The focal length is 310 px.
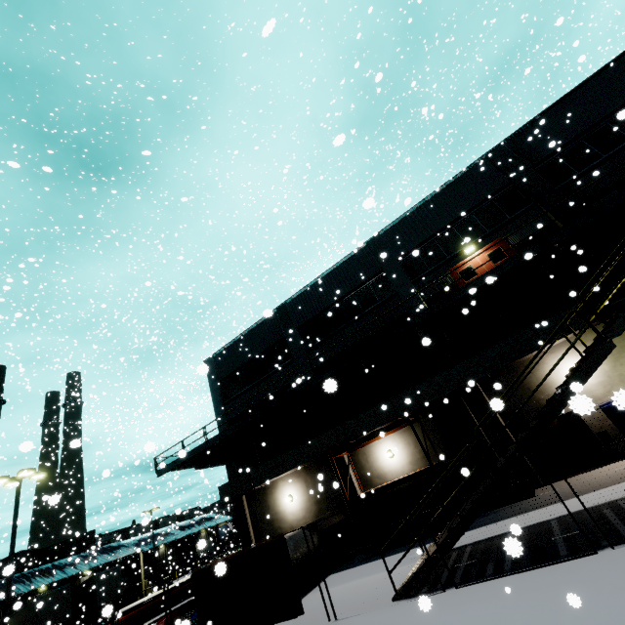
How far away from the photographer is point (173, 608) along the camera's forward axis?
2103 cm

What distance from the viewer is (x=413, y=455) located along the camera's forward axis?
15.7 m

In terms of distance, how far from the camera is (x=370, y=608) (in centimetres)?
810

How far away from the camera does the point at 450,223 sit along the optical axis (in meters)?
17.8

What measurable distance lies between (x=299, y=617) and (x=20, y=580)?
49.8m

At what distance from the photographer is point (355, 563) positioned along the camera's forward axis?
13188 mm

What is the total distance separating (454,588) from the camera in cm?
726

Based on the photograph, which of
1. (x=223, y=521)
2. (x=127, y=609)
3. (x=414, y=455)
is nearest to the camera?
(x=414, y=455)

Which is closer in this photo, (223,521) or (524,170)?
(524,170)

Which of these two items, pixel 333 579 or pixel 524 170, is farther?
pixel 524 170

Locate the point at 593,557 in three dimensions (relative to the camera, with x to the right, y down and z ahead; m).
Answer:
(5.19, 4.52, 5.77)

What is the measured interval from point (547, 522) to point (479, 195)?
50.0ft

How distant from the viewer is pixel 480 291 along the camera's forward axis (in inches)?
569

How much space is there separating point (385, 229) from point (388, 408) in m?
10.9

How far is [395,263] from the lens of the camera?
18719mm

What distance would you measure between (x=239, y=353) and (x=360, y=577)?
53.1 ft

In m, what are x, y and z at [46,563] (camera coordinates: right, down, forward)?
(-35.39, 33.44, 41.56)

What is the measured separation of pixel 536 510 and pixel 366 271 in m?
13.8

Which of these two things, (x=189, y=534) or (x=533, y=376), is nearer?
(x=533, y=376)

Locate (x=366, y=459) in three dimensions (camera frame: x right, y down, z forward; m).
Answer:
(2.93, 7.94, 16.89)

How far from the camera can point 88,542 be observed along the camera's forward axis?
46.5m

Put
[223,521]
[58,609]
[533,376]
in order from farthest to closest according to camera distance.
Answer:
[223,521]
[58,609]
[533,376]

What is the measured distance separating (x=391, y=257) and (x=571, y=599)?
53.9ft
